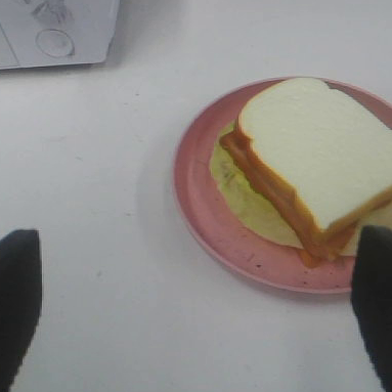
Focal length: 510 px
does the gripper need to shift right to line up with the sandwich seen at (325,157)
Return a boolean. -> True
Are my fingertips within 13 centimetres of the round pink plate seen at (198,202)? Return a boolean. -> False
How far should the end effector advance along its axis to be level with the sandwich seen at (325,157)? Answer in a sentence. -> The approach-axis offset between the TCP and the sandwich seen at (325,157) is 24.5 centimetres.
